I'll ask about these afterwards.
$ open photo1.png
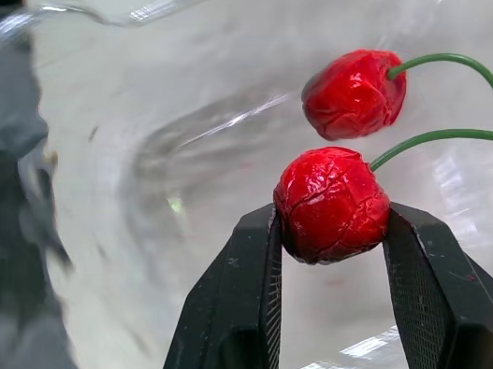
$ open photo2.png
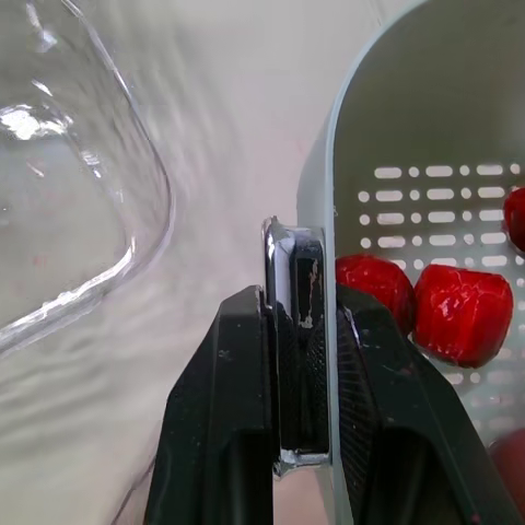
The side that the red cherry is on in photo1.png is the right.
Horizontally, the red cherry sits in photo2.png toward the right.
